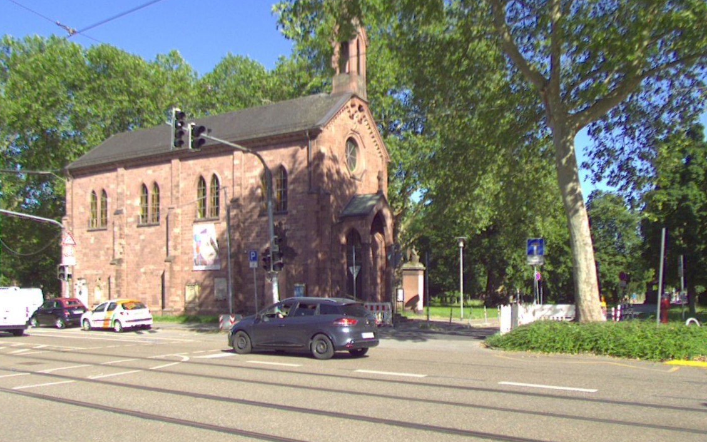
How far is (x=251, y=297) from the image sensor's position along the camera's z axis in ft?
108

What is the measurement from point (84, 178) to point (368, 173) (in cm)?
1844

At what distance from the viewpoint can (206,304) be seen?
34357mm

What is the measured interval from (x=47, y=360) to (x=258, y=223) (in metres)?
17.4

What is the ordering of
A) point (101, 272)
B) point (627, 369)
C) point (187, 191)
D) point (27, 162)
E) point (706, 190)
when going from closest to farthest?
point (627, 369) < point (187, 191) < point (101, 272) < point (706, 190) < point (27, 162)

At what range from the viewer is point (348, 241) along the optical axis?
3464 centimetres

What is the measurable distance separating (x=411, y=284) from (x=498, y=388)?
3184cm

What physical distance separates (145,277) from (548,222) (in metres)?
31.2

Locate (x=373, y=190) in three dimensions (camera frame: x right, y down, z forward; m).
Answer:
(1.15, -1.75, 37.53)

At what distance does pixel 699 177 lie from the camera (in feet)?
149

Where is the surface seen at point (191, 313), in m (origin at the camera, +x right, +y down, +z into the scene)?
(-9.21, 5.12, 34.67)

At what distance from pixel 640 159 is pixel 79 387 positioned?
18.2m

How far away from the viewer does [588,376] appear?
12888 mm

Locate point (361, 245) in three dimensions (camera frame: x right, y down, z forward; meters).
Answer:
(0.44, 1.41, 35.78)

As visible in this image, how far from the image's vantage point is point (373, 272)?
3674 cm

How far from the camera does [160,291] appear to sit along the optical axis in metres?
36.1

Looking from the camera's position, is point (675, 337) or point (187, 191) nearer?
point (675, 337)

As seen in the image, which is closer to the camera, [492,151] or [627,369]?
[627,369]

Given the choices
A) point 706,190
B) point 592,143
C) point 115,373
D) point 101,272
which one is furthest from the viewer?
point 706,190

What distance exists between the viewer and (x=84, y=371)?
13.7 meters

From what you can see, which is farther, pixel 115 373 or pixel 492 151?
pixel 492 151

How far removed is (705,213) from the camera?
148 ft

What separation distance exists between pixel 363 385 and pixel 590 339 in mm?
7729
